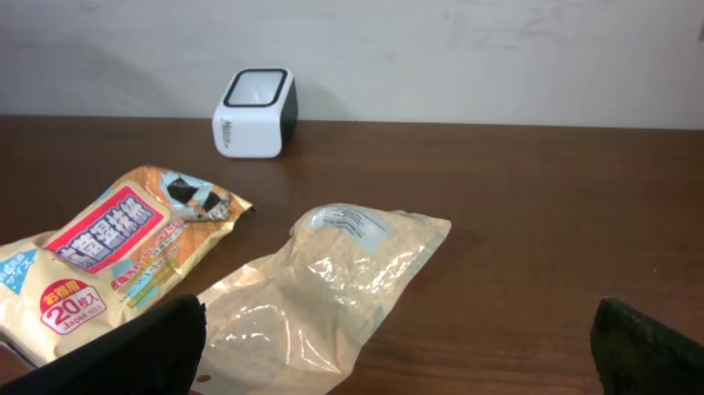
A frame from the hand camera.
Does reaching the white packet located at (298, 308) mean moving the hand left or right?
Left, as far as I can tell.

how far in front of the tool tip is the yellow snack bag located at (90, 271), along the approach
I need it in centimetres.
16.8cm from the fingertips.

My fingers vs the yellow snack bag located at (90, 271): how far apart, left to right, in centimetres?
Something like 23.0cm to the left.

